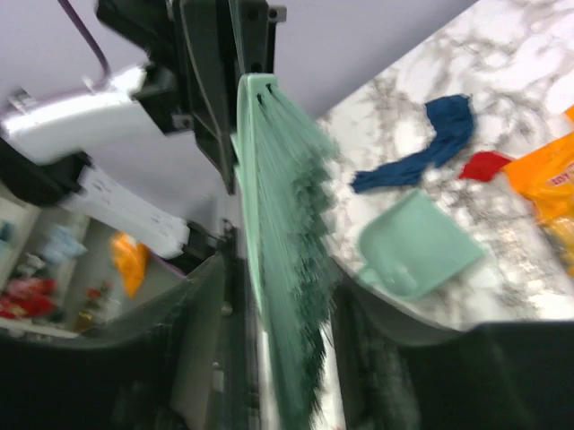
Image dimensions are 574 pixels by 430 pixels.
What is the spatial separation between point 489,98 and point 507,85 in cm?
2.8

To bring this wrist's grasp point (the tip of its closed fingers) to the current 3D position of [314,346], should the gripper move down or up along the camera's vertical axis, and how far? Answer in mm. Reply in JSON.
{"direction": "down", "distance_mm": 26}

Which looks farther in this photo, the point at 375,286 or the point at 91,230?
the point at 91,230

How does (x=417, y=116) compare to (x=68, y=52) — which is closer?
(x=417, y=116)

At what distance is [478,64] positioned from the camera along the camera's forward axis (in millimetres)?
554

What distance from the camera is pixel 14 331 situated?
177.7 cm

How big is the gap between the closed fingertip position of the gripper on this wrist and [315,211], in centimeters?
4.2

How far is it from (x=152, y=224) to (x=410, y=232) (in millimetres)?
404

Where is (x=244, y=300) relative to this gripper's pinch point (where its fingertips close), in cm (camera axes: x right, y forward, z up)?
(-8.0, 52.0, -13.9)

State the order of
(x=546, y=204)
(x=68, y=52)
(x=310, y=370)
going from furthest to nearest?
1. (x=68, y=52)
2. (x=546, y=204)
3. (x=310, y=370)

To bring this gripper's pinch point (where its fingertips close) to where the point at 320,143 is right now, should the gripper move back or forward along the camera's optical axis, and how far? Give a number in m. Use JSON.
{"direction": "back", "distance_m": 0.038}

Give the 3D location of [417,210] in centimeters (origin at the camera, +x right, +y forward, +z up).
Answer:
(18.6, 51.0, 1.0)

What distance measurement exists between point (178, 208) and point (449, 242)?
0.762 metres

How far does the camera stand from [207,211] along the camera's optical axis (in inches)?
35.82

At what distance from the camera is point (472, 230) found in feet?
1.460

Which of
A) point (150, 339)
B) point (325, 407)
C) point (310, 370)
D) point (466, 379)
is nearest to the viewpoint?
point (466, 379)

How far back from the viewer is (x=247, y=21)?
0.223 meters

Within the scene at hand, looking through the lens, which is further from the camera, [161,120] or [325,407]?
[325,407]

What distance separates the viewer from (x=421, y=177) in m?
0.529

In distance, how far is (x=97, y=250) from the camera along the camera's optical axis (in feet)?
7.954

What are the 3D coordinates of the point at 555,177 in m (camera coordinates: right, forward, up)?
(0.265, 0.347, 0.039)

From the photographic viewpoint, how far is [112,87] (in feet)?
1.231

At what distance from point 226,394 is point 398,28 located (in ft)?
2.431

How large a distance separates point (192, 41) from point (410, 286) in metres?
0.389

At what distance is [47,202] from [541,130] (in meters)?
0.650

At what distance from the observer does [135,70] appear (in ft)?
1.247

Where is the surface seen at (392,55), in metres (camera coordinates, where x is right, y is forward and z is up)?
(0.208, 0.708, 0.328)
